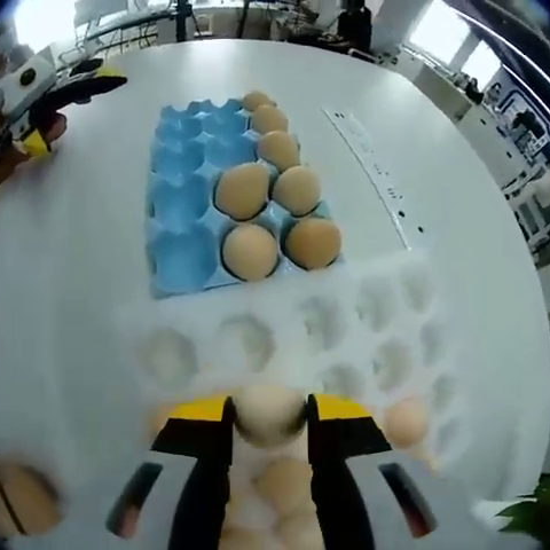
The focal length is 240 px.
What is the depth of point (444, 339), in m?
0.19
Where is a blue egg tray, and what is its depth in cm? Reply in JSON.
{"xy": [204, 140], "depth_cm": 19.2}
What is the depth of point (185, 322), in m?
0.15
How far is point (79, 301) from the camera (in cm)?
16.2
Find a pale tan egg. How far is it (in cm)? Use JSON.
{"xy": [250, 245], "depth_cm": 16.2}
